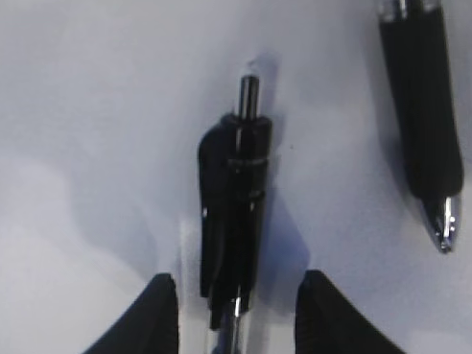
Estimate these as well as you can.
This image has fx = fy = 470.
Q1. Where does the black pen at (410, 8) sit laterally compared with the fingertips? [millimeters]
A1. right: 33 mm

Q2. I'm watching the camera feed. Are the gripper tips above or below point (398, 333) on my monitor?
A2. above

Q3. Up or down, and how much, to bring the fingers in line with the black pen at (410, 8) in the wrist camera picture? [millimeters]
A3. up: 67 mm

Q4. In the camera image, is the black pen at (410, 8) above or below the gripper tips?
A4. above

